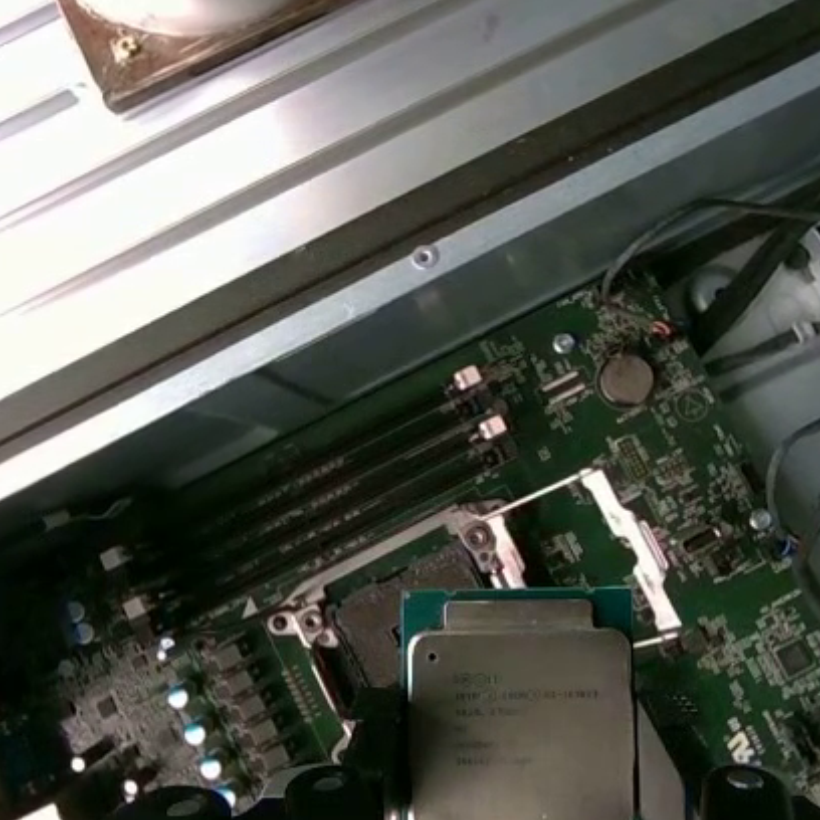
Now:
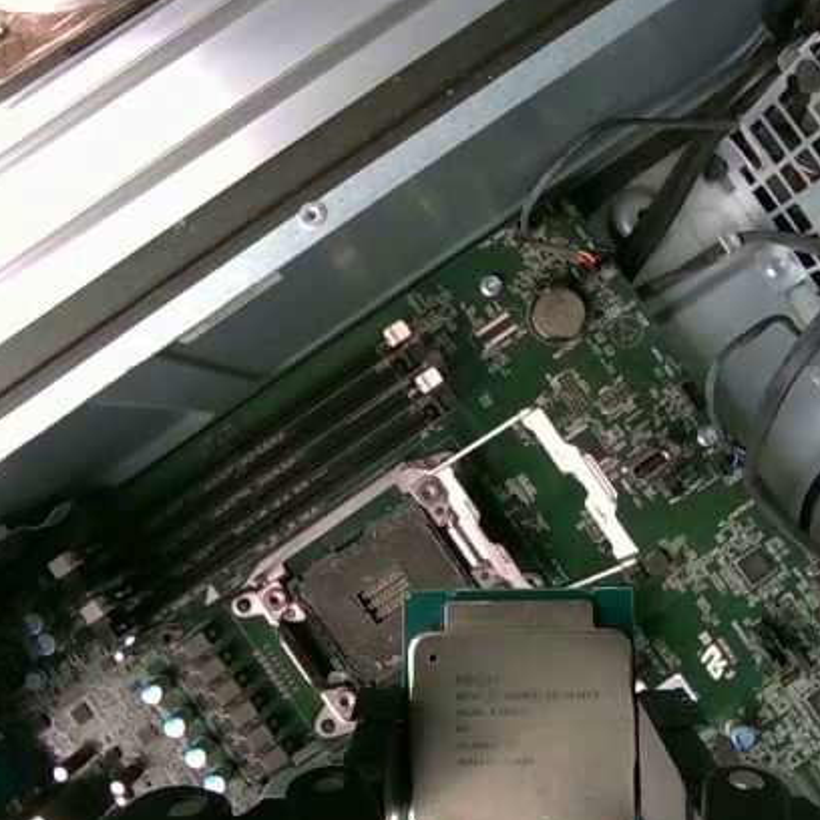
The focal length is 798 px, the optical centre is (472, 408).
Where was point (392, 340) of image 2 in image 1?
[462, 384]
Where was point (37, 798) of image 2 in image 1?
[50, 785]
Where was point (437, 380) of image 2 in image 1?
[500, 429]
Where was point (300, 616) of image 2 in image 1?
[333, 642]
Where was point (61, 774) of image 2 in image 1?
[78, 765]
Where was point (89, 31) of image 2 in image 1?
[214, 56]
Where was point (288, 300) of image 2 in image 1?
[366, 333]
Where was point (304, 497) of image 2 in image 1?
[354, 525]
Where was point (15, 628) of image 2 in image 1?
[57, 612]
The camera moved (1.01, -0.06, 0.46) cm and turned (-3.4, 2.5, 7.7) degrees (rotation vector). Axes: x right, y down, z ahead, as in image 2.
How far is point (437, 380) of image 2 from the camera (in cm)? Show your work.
Match in image 1: (500, 429)
Lens distortion: small
Corrected for the turn = (500, 429) rotated by (3.4, -2.5, -7.7) degrees = (465, 380)
Shift in x = 465 - 437 = 28 px
Pixels from centre = 465 - 472 = -7 px
Depth = (focal length · move right - pixels from centre · move ahead) / shift = (798 · 1.01 - (-7) · 0.46) / 28 = (805.98 - (-3.22)) / 28 = 809.2 / 28 = 28.9 cm
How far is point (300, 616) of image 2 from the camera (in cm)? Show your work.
Match in image 1: (333, 642)
Lens distortion: small
Corrected for the turn = (333, 642) rotated by (3.4, -2.5, -7.7) degrees = (329, 612)
Shift in x = 329 - 300 = 29 px
Pixels from centre = 329 - 472 = -143 px
Depth = (focal length · move right - pixels from centre · move ahead) / shift = (798 · 1.01 - (-143) · 0.46) / 29 = (805.98 - (-65.78)) / 29 = 871.76 / 29 = 30.1 cm
